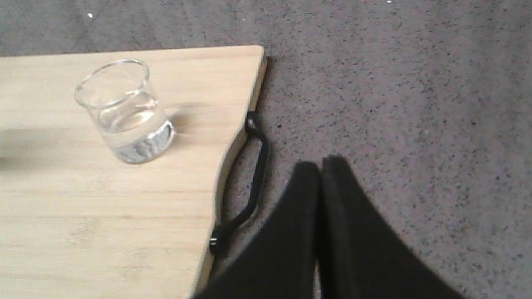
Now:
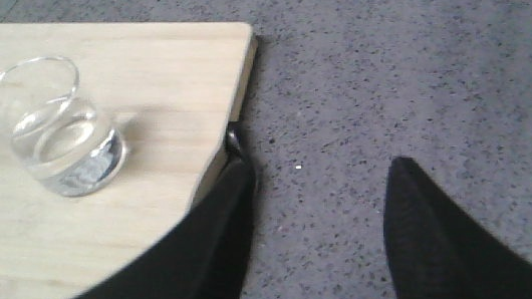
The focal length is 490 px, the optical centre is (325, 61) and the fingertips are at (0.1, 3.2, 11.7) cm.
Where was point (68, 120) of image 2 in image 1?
[134, 109]
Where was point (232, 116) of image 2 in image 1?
[250, 108]
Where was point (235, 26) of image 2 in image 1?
[251, 48]
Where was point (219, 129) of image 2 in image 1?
[241, 116]
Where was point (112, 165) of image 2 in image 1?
[165, 141]
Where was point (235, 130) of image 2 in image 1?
[252, 119]
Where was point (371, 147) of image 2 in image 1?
[353, 126]
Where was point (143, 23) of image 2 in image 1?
[180, 49]
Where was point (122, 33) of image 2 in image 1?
[165, 57]
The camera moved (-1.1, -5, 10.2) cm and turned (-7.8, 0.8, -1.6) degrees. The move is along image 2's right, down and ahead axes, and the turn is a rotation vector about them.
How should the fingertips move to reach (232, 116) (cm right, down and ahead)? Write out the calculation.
Same point in image 1: (250, 108)
Lens distortion: small
Corrected for the turn = (250, 108) rotated by (7.8, -0.8, 1.6) degrees = (243, 39)
Disparity in y = 39 - 116 = -77 px
Pixels from centre = 39 - 61 = -22 px
Depth = (focal length · move down - pixels from centre · move ahead) / disparity = (490 · (-5) - (-22) · 10.2) / (-77) = (-2450 - (-224.4)) / (-77) = -2225.6 / (-77) = 28.9 cm
Right of the camera = (x - centre x) · depth / focal length = (232 - 325) · 28.9 / 490 = -5.5 cm
Down from the camera = (y - centre y) · depth / focal length = (116 - 61) · 28.9 / 490 = 3.2 cm
Offset = (right, down, depth) - fingertips = (-5.5, 3.2, 28.9) - (0.1, 3.2, 11.7) = (-5.6, 0.0, 17.2) cm
If I closed now, would that point be between the fingertips? no
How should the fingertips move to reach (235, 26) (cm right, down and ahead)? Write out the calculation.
Same point in image 1: (251, 48)
Lens distortion: small
Corrected for the turn = (251, 48) rotated by (7.8, -0.8, 1.6) degrees = (244, -22)
Disparity in y = -22 - 26 = -48 px
Pixels from centre = -22 - 61 = -83 px
Depth = (focal length · move down - pixels from centre · move ahead) / disparity = (490 · (-5) - (-83) · 10.2) / (-48) = (-2450 - (-846.6)) / (-48) = -1603.4 / (-48) = 33.4 cm
Right of the camera = (x - centre x) · depth / focal length = (235 - 325) · 33.4 / 490 = -6.1 cm
Down from the camera = (y - centre y) · depth / focal length = (26 - 61) · 33.4 / 490 = -2.4 cm
Offset = (right, down, depth) - fingertips = (-6.1, -2.4, 33.4) - (0.1, 3.2, 11.7) = (-6.2, -5.6, 21.7) cm
If I closed now, would that point be between the fingertips? no
